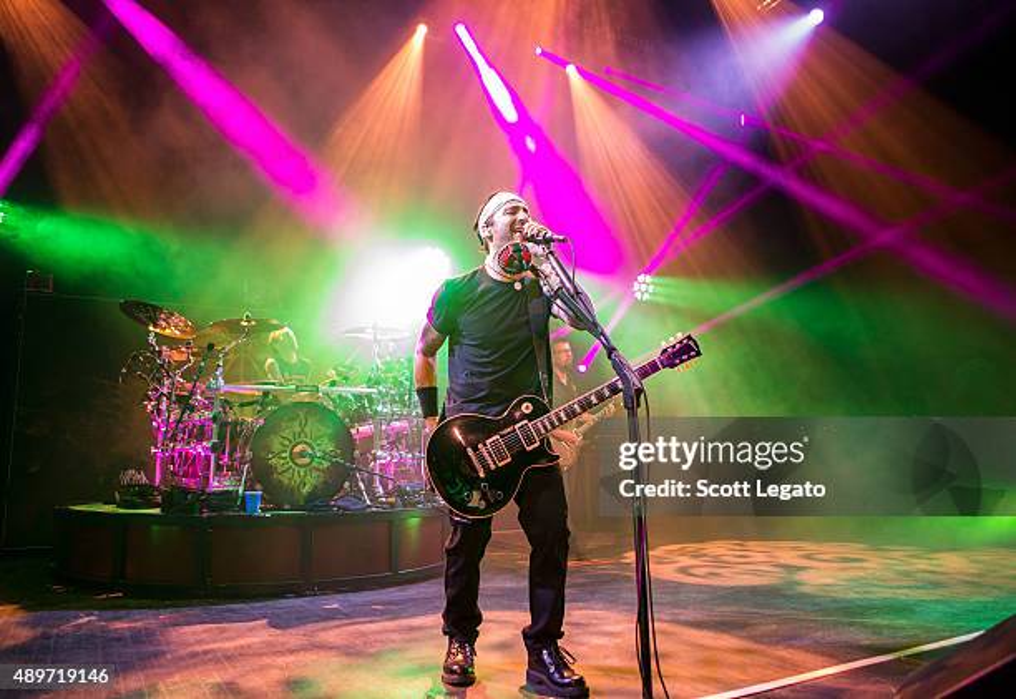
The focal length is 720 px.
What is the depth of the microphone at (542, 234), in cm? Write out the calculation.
Opposite edges: (522, 224), (566, 243)
Physical size across the line of sight: about 19.0 cm
Size in pixels = sqrt((566 - 522)^2 + (243 - 224)^2) = 48 px
Distance = focal length * physical size / size in pixels = 720 * 19.0 / 48 = 285.0 cm
